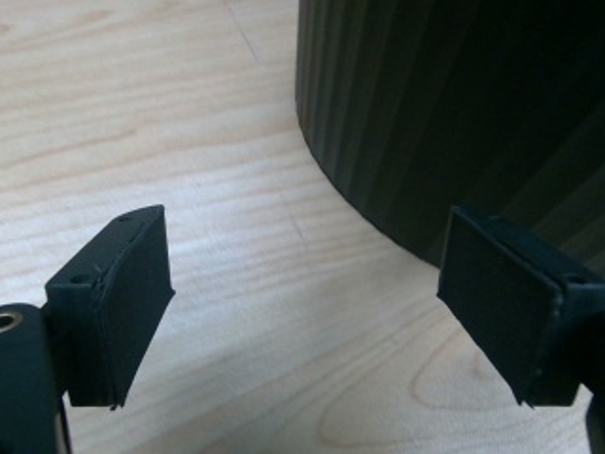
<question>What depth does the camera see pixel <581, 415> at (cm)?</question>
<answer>12.2cm</answer>
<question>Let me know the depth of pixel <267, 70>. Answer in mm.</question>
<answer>194mm</answer>
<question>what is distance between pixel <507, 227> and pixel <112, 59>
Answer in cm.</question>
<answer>18.6cm</answer>
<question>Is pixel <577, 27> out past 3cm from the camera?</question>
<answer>yes</answer>
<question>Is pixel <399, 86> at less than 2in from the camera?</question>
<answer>no</answer>
